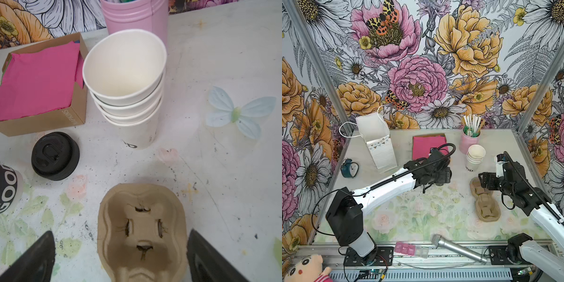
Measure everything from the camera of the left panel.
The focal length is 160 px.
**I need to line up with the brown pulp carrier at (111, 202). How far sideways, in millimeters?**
Best guess: 14 mm to the left.

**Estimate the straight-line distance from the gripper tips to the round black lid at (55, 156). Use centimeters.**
I estimate 24.0 cm.

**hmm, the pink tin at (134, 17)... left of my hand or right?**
Right, judging by the image.

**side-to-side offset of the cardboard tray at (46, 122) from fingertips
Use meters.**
Should be 0.164 m to the left.

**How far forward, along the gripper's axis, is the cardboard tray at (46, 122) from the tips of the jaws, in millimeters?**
The cardboard tray at (46, 122): 263 mm.

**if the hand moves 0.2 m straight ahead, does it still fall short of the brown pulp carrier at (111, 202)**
no

